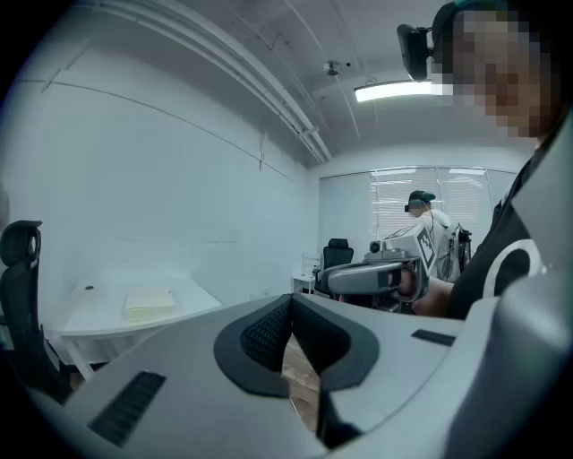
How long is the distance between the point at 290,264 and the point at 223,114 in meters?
2.37

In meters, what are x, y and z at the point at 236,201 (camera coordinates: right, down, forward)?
(-0.578, -0.298, 1.438)

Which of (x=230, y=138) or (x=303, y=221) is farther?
(x=303, y=221)

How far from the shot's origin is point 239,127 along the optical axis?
1.40 m

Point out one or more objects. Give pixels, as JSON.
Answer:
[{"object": "folder", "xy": [149, 301]}]

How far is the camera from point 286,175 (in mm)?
2224

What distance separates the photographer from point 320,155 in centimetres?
241.3

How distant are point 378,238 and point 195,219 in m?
2.53

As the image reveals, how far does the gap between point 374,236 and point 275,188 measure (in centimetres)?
181.1

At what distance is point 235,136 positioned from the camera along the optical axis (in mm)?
1371

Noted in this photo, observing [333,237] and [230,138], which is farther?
[333,237]

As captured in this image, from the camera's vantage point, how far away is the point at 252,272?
1.62 meters

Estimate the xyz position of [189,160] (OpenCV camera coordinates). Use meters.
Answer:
(-0.896, -0.614, 0.985)

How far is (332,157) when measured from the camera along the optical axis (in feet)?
8.35

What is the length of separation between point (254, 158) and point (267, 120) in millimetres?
804

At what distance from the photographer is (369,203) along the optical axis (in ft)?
7.01

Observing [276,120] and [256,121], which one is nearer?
[256,121]

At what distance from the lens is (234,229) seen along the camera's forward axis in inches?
55.68
